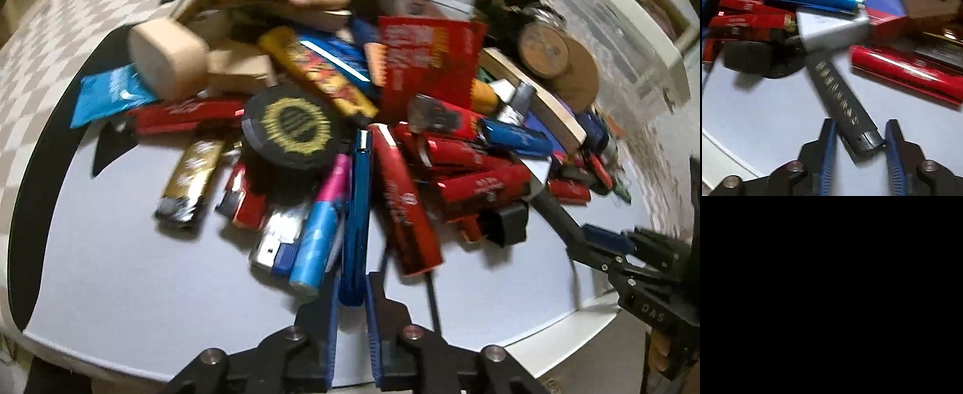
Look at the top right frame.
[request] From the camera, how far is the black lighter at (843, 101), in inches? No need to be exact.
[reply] 5 in.
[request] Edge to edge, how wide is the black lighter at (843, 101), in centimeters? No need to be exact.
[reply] 2 cm.
